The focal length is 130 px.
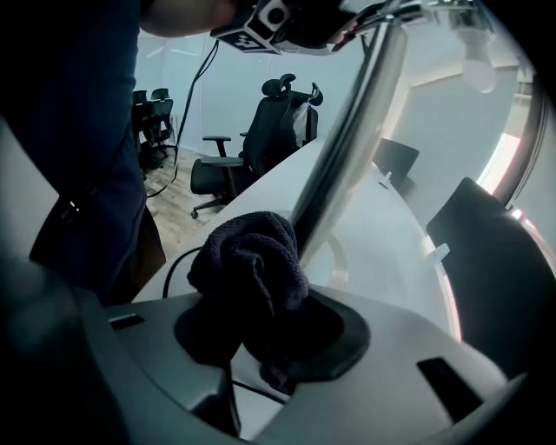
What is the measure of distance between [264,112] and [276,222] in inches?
41.92

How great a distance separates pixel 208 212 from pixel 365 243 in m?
1.402

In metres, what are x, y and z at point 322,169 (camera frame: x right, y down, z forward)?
(0.031, -0.034, 0.082)

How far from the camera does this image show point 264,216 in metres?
0.087

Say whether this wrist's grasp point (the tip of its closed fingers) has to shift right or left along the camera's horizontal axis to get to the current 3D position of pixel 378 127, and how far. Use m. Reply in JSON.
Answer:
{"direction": "right", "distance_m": 0.067}

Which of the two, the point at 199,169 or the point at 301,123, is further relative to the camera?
the point at 301,123

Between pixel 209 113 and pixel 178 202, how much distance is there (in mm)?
1614

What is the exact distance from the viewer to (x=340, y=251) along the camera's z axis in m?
0.219

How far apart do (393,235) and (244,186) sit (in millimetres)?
851

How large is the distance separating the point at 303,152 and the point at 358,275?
1.989ft

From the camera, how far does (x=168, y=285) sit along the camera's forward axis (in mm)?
118

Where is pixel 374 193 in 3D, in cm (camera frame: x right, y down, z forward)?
(40.1, -11.1, 46.1)

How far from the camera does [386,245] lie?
0.254 metres

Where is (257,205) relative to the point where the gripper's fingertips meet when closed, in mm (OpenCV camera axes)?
(-32, -82, 147)

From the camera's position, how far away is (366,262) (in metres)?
0.211

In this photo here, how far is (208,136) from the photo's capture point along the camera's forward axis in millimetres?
975

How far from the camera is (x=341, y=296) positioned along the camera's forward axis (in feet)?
0.243

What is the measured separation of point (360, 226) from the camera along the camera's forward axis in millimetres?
283

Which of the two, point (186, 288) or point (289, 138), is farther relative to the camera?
point (289, 138)

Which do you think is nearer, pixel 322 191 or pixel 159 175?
pixel 322 191

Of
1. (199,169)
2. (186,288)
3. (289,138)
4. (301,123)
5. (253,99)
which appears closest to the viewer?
(186,288)

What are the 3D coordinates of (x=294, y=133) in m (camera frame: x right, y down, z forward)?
(0.164, -0.850, 1.138)

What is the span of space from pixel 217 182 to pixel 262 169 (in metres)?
0.330

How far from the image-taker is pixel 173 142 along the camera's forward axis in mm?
2288

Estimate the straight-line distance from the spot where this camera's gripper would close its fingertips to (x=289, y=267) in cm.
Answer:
4.2

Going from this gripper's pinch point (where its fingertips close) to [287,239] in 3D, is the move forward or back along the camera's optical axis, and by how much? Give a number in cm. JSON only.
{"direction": "back", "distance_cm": 2.1}

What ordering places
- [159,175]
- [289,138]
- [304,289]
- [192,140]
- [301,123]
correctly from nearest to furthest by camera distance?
[304,289] → [301,123] → [289,138] → [159,175] → [192,140]
